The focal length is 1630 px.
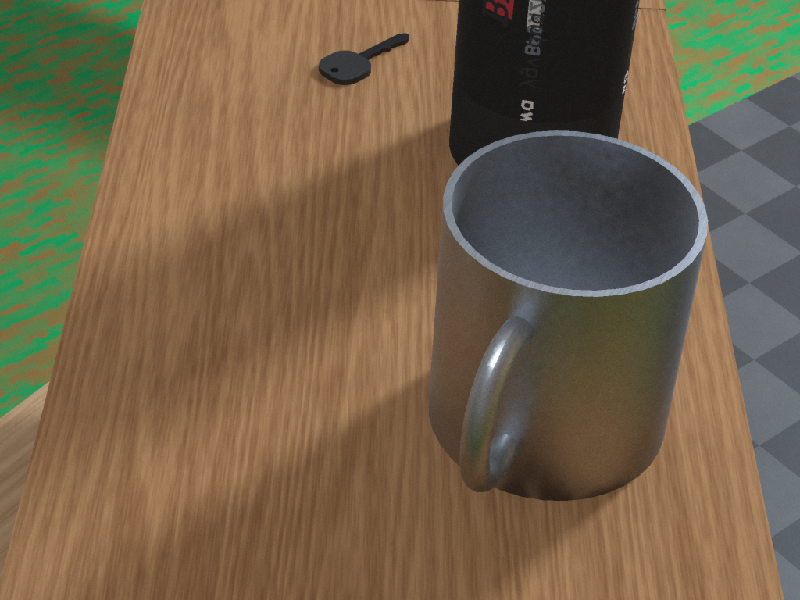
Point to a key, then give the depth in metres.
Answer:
(355, 62), 0.784 metres

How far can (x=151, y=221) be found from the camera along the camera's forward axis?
0.694 metres

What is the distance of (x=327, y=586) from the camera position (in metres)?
0.552

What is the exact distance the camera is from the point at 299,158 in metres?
0.731

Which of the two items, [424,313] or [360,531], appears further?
[424,313]

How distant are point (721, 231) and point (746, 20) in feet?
6.260

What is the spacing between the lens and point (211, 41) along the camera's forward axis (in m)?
0.799

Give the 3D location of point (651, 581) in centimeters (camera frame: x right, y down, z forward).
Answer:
(8.6, 9.7, 55.9)

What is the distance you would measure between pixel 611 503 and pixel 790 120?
729mm

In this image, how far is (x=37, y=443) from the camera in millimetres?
596

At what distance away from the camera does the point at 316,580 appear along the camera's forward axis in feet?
1.818

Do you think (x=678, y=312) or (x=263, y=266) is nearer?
(x=678, y=312)

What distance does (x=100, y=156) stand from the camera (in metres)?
2.576

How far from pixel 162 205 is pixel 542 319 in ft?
0.766

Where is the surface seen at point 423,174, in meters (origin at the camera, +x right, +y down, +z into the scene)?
(0.010, -0.056, 0.725)

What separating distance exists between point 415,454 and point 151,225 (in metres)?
0.169

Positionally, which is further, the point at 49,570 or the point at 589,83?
the point at 589,83

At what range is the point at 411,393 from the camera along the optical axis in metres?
0.623
